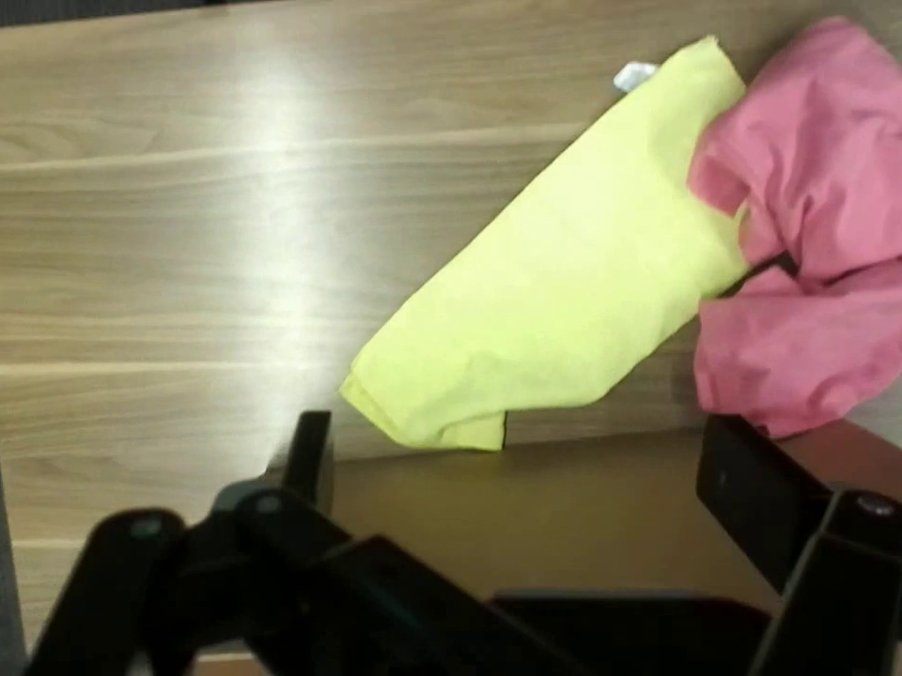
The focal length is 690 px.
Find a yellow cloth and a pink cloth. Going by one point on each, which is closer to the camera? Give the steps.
Yellow cloth: pixel (576, 283), depth ≈ 53.3 cm
Pink cloth: pixel (856, 170), depth ≈ 44.7 cm
Comparison: 44.7 < 53.3
Answer: pink cloth
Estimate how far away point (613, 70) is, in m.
0.51
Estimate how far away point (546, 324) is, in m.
0.54
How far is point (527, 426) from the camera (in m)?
0.56
